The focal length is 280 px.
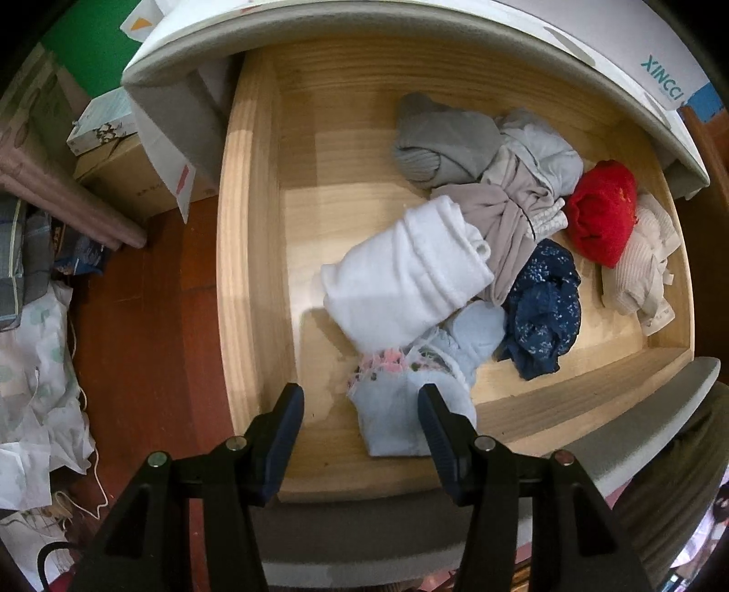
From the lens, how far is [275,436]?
0.268ft

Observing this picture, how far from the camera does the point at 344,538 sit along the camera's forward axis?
8.3cm

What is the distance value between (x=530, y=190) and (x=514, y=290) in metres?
0.07

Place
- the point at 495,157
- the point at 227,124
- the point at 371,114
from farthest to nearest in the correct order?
the point at 371,114 → the point at 495,157 → the point at 227,124

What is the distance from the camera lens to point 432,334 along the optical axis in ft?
0.50

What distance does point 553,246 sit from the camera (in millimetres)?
152

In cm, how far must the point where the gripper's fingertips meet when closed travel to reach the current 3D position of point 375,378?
0.8

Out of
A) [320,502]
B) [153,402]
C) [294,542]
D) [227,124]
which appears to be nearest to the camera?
[294,542]

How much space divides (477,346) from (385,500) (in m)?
0.10

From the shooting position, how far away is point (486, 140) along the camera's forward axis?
5.98 inches

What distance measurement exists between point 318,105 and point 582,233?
237 mm

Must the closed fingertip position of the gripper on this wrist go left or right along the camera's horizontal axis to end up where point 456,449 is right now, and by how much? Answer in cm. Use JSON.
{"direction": "right", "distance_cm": 2.9}

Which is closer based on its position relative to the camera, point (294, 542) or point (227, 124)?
point (294, 542)

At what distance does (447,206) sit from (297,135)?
0.467ft

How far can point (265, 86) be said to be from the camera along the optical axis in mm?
133

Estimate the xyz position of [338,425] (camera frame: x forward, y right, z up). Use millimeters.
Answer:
(179, -15, -76)

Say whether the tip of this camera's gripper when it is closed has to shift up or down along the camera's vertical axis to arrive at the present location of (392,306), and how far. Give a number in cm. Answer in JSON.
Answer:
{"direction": "up", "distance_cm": 3.8}

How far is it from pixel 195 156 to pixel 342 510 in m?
0.20

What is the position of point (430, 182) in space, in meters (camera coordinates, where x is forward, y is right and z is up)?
(0.171, 0.047, 0.088)

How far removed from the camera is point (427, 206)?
5.08 inches

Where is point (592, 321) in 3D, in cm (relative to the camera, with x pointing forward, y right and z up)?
(19.5, 21.6, -0.8)

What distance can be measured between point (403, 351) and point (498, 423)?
0.08m

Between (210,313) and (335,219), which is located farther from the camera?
(210,313)

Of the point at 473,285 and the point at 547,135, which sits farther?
the point at 547,135

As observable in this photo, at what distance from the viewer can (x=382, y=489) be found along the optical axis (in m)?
0.11

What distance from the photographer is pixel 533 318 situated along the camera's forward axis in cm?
15.4

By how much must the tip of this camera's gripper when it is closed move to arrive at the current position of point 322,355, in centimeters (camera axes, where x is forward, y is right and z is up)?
(5.1, -2.4, 0.7)
